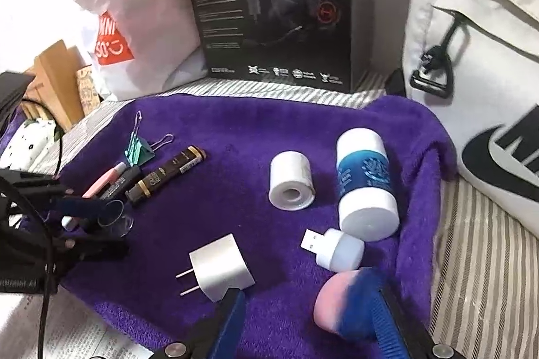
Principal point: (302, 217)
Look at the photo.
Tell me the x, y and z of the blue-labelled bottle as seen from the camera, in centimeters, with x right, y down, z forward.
(3.3, -2.1, 16.3)

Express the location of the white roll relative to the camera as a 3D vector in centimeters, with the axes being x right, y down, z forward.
(-1.2, -2.6, 18.0)

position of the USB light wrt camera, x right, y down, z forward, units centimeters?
(1.5, 1.4, 15.4)

